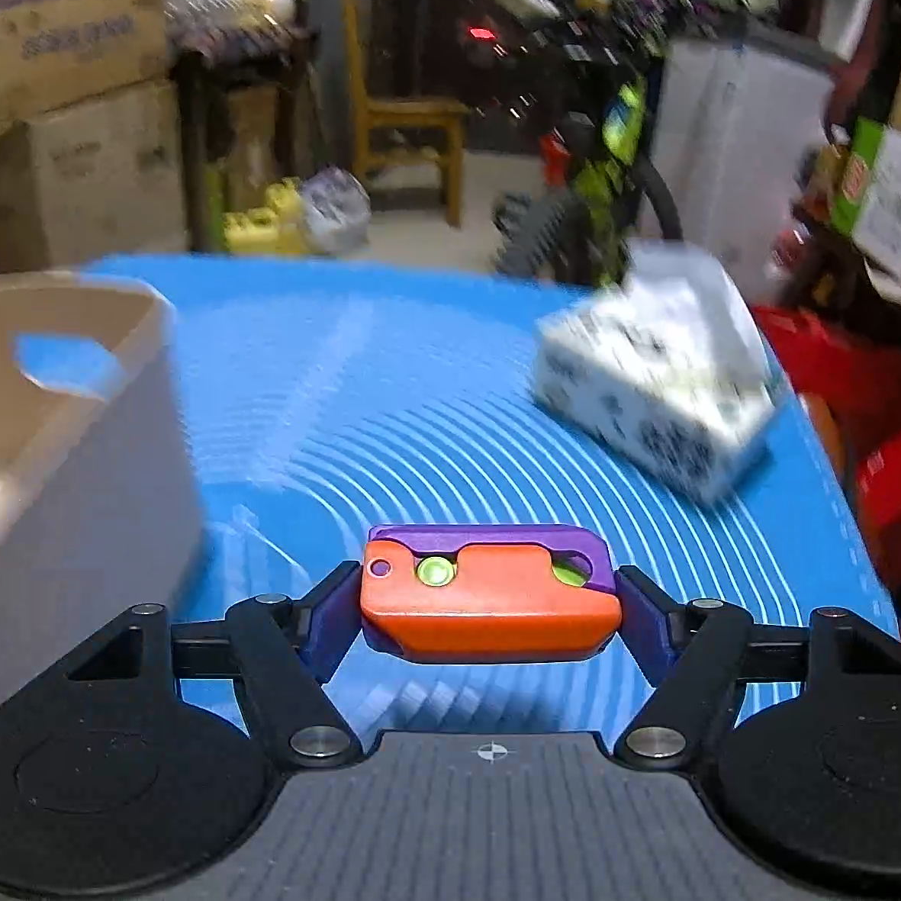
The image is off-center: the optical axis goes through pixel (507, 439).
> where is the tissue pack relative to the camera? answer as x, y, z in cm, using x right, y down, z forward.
(8.4, -3.4, 29.0)
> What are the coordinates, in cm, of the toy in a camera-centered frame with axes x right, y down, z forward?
(-0.1, 3.3, 12.4)
